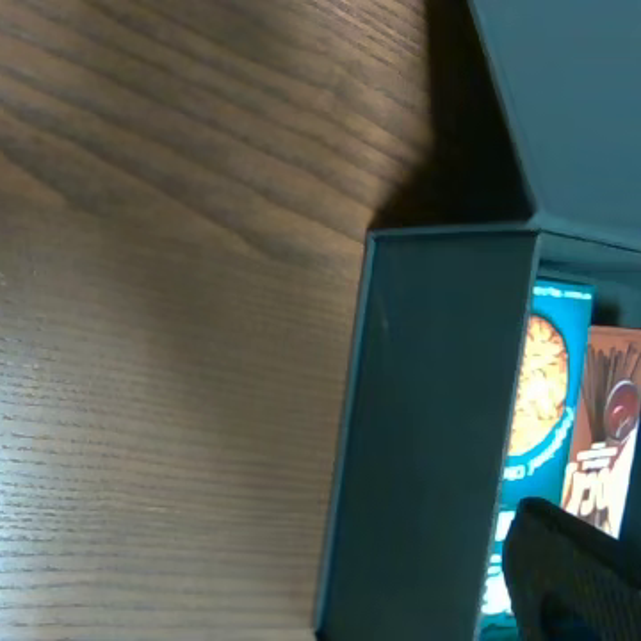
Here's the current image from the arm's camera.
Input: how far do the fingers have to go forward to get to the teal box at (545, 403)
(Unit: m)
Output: 0.13 m
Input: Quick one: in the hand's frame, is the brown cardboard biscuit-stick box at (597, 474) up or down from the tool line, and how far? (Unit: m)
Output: down: 0.12 m
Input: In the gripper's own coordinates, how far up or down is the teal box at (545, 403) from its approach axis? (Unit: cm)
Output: down: 6 cm
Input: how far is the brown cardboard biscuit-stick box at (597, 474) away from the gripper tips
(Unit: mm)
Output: 260 mm
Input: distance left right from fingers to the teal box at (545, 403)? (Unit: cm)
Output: right: 13 cm
